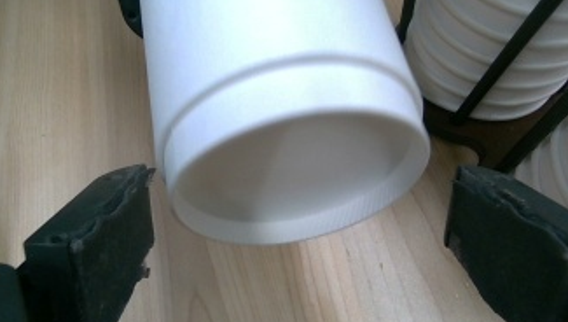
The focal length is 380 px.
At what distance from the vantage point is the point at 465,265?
0.09m

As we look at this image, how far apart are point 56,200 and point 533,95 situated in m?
0.26

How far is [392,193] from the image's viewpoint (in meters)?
0.12

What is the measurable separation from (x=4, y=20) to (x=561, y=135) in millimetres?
365

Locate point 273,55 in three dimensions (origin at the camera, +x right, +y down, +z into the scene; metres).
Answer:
(-0.002, -0.023, 0.081)

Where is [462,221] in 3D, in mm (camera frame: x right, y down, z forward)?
(42, 14, 90)

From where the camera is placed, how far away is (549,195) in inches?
6.09

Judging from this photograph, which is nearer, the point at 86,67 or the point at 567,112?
the point at 567,112

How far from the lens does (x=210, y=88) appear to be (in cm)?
8.3

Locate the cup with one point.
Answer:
(292, 174)

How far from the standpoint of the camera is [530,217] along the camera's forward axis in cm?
7.2

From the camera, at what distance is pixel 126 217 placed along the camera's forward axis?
0.252 feet

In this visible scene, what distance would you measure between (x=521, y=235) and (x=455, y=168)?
0.500 feet

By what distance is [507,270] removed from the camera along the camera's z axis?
0.08 m

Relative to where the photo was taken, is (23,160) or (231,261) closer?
(231,261)

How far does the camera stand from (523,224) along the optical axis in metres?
0.07

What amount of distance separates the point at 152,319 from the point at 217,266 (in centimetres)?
4.0

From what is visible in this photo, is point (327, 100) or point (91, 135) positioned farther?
point (91, 135)
